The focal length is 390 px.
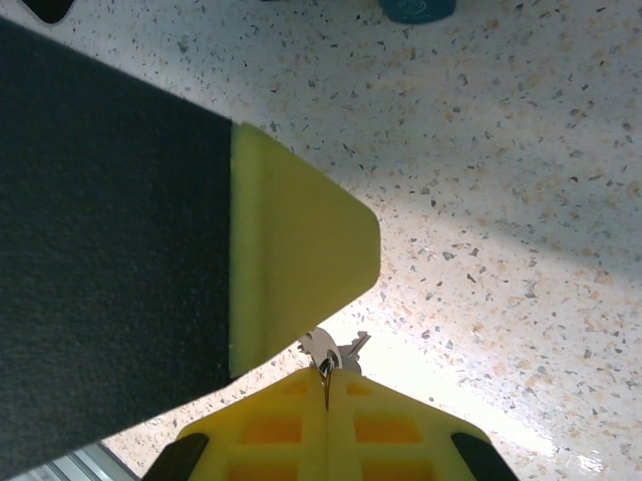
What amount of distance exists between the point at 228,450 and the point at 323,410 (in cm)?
1.8

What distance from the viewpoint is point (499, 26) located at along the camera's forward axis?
0.440 feet

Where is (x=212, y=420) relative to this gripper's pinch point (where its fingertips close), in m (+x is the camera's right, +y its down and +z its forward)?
(-0.020, -0.004, -0.026)

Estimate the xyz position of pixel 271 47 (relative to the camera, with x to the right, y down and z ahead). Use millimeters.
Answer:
(-23, -90, 178)

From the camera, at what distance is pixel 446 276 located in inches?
6.06

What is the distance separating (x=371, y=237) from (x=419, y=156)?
0.09 meters

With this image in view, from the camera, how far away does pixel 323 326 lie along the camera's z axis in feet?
0.60

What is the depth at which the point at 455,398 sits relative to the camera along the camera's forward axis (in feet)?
0.52

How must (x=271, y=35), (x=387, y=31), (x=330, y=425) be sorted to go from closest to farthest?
(x=330, y=425)
(x=387, y=31)
(x=271, y=35)

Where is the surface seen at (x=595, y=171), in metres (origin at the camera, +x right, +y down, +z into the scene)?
(0.089, -0.024, 0.127)

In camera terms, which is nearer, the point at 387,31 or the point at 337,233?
the point at 337,233

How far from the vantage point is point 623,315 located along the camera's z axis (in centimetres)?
12.8

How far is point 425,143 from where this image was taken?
5.95 inches

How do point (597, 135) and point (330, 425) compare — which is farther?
point (597, 135)

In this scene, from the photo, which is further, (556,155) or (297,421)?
(556,155)

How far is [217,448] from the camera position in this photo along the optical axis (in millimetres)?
59

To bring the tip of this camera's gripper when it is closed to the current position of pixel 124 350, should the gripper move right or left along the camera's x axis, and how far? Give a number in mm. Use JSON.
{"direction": "left", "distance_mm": 24}

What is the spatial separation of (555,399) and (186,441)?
0.442 feet

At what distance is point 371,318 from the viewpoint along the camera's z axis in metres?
0.17

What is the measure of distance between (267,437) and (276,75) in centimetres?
15.6

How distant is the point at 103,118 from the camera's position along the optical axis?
4.2 centimetres

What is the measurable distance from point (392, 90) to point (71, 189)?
138 millimetres

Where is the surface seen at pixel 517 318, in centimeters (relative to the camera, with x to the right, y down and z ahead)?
(7.2, 2.7, 14.4)

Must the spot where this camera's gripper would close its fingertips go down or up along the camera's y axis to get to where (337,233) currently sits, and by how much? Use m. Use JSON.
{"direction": "up", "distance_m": 0.036}

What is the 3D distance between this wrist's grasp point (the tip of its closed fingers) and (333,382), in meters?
0.01

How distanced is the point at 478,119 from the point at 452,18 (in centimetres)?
3.8

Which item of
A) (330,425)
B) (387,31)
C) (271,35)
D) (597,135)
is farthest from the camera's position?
(271,35)
